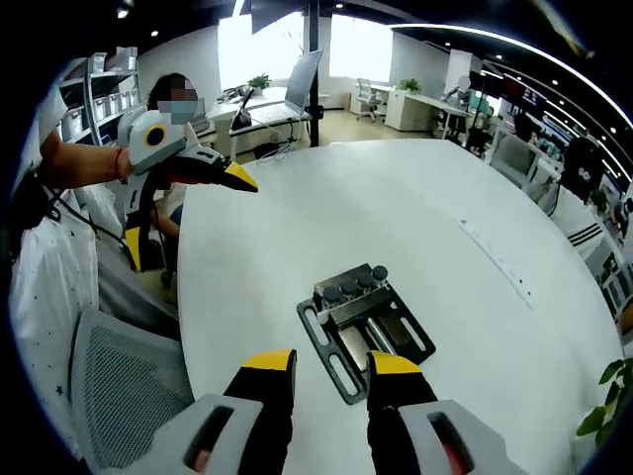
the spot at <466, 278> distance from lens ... 12.4 in
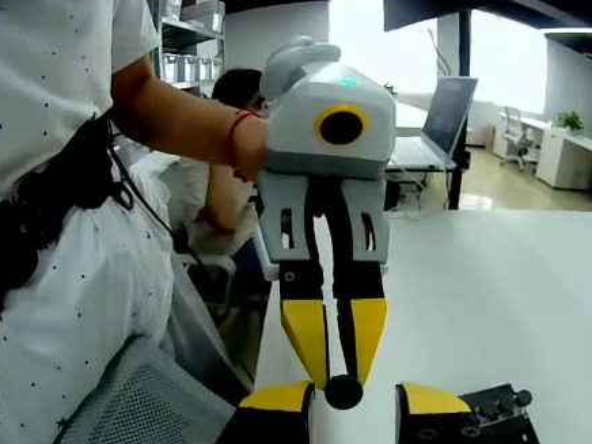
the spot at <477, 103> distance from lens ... 142.9 in
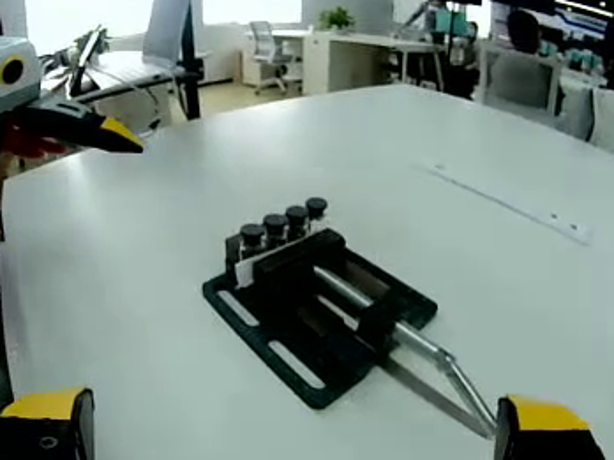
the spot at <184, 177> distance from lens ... 20.1 in
